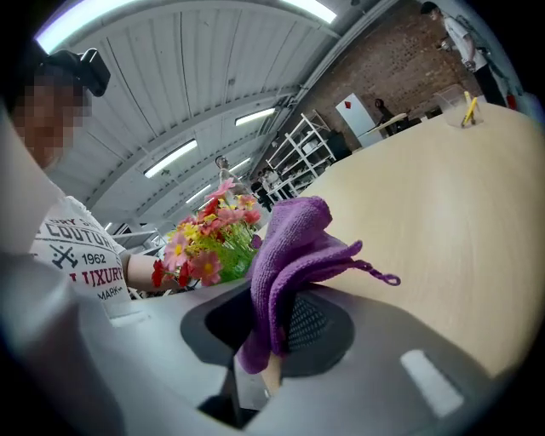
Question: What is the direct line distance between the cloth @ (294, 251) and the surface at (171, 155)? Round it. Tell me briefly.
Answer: Close to 3.0 metres.

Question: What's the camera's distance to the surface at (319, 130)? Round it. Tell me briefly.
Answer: The depth is 3.4 metres.

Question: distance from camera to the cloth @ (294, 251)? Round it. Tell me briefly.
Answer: It's roughly 0.1 metres from the lens.

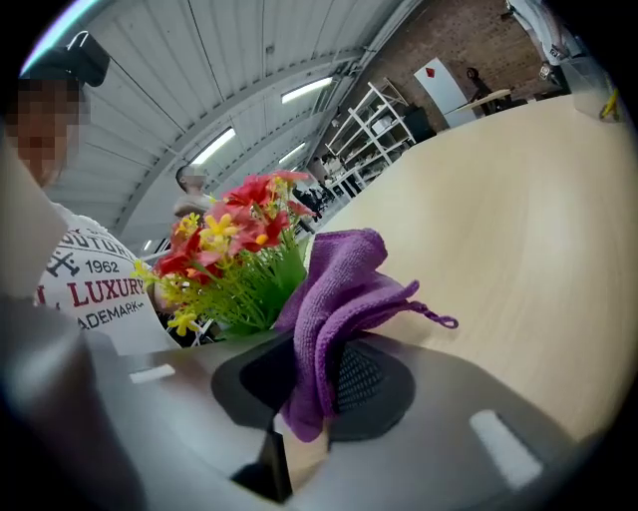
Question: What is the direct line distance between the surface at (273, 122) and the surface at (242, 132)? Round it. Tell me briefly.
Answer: Close to 1.0 metres.

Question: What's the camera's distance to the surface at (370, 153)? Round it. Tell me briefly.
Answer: The depth is 4.1 metres.

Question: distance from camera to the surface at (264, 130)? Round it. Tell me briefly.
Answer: It's roughly 3.2 metres from the lens.

